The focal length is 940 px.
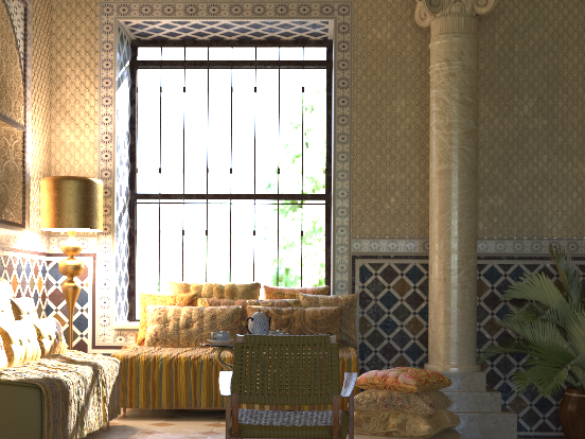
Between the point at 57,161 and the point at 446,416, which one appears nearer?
the point at 446,416

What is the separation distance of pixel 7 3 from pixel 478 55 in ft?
18.9

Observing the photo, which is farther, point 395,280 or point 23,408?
point 395,280

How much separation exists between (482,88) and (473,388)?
153 inches

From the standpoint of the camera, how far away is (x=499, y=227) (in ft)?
39.4

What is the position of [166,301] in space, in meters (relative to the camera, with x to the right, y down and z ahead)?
(-1.56, 1.02, 11.57)

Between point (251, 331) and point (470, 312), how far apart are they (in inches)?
133

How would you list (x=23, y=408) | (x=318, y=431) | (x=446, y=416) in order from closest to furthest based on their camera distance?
(x=318, y=431) < (x=23, y=408) < (x=446, y=416)

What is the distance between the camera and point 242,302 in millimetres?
11540

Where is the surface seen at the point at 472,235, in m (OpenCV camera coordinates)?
(2.13, 0.20, 11.16)

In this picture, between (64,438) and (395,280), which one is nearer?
(64,438)

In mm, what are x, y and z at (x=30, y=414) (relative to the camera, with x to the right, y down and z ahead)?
(-2085, 1545, 7365)

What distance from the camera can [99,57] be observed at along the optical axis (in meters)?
12.3

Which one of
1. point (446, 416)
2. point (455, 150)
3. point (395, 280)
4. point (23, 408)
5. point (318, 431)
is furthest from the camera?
point (395, 280)

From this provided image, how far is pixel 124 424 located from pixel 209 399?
1.03 metres

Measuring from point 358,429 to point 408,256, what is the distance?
3.06 m

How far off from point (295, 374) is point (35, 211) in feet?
22.6

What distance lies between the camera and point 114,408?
9.80 m

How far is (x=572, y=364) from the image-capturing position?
9.81 m

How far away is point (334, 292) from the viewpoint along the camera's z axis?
39.3 ft

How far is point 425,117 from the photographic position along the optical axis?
12.1 metres

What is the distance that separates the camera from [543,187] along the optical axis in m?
12.0

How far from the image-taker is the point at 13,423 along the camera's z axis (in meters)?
7.36
